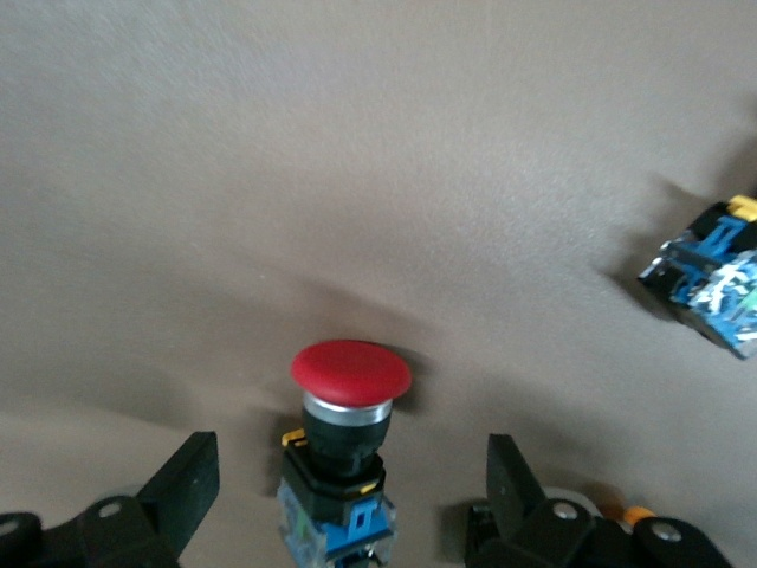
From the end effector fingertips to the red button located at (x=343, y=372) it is 1.7 inches.
